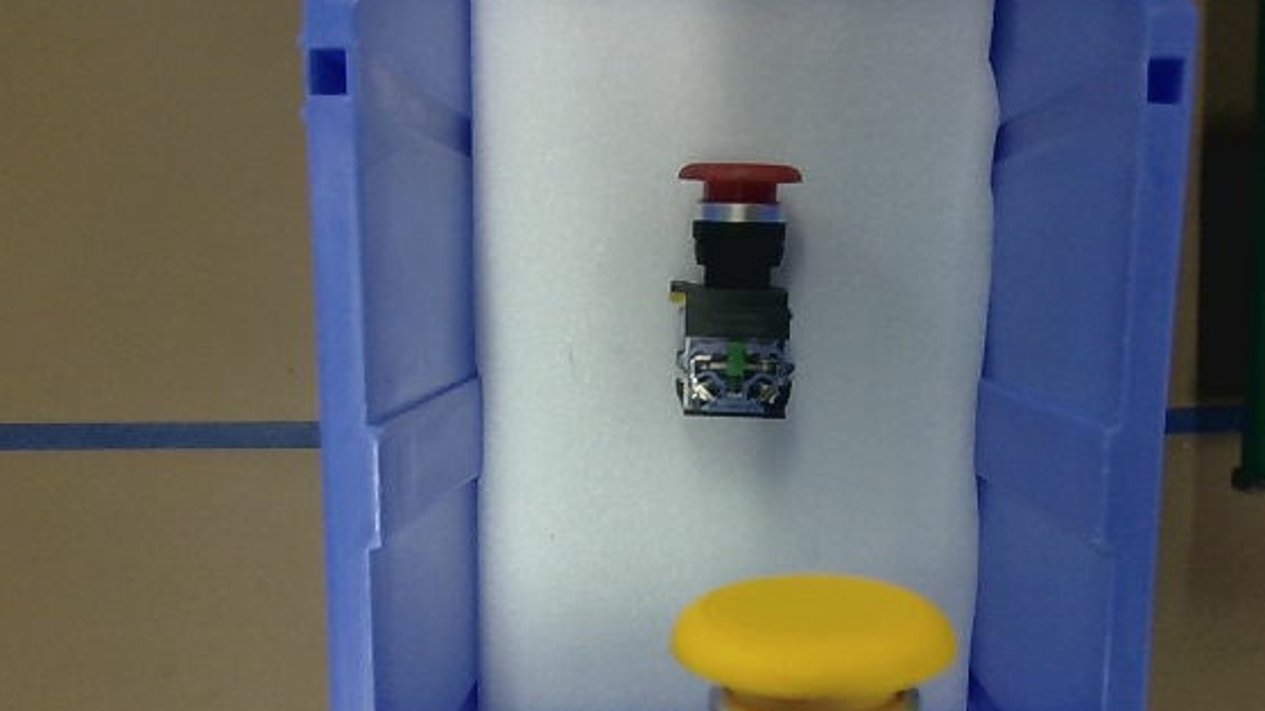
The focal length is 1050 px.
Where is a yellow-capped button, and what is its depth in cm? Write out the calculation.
Location: (827, 639)
Opposite edges: (673, 643), (956, 643)
Apparent size = 956 - 673 = 283 px
Real size ≈ 4.1 cm
Depth = focal length × real size / apparent size = 1050 × 4.1 / 283 = 15.2 cm
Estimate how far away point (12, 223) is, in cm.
36.8
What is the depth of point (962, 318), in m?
0.350
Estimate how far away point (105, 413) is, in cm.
37.9
